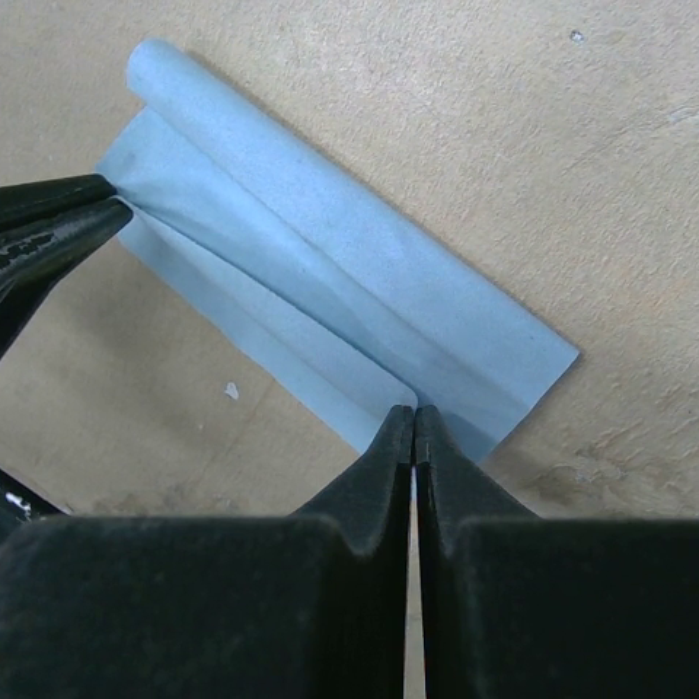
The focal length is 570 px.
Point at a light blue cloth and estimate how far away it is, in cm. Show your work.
Location: (329, 290)
Opposite edges: (121, 135), (509, 431)
Size in pixels = sqrt((509 - 121)^2 + (431 - 135)^2) = 488 px
Real size ≈ 13.9 cm
Depth = focal length * real size / size in pixels = 570 * 13.9 / 488 = 16.2 cm
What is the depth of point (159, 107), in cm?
15.5
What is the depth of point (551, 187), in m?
0.14
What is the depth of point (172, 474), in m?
0.21
